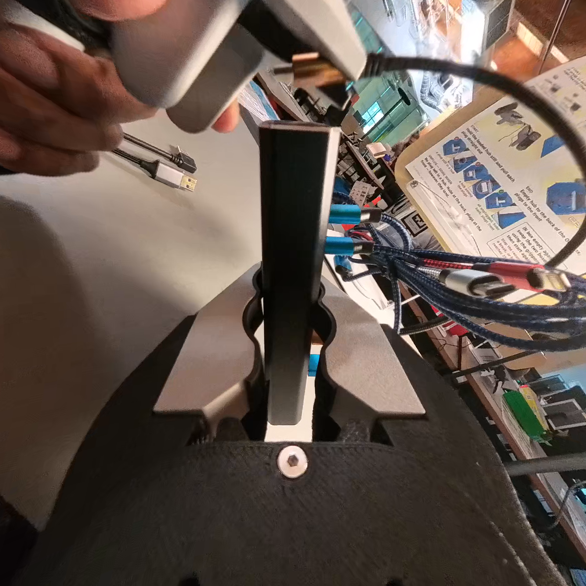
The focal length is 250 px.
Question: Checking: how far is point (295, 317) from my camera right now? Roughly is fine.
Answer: around 4 inches

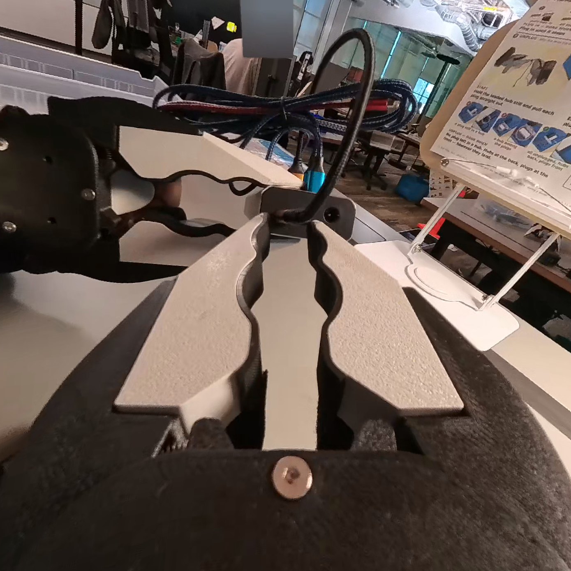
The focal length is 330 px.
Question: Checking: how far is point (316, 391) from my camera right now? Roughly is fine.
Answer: around 11 inches

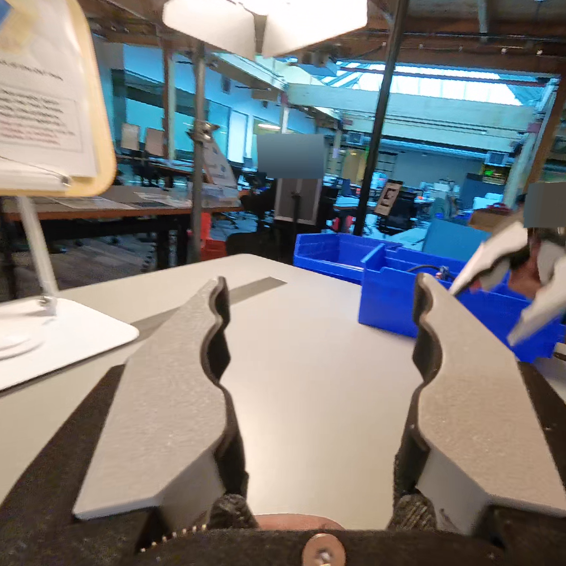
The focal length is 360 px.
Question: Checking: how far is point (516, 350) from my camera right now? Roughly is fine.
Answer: around 20 inches

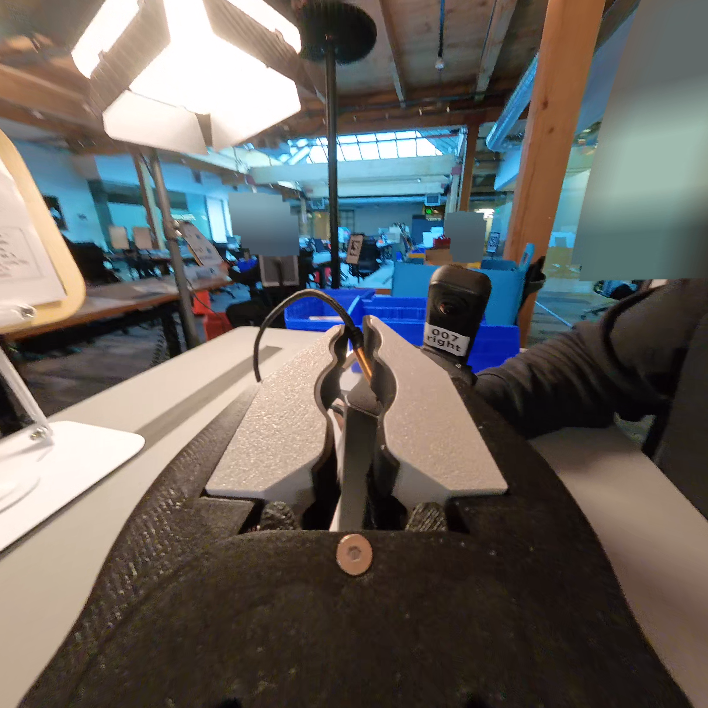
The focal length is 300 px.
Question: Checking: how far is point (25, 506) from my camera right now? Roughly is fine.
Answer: around 11 inches

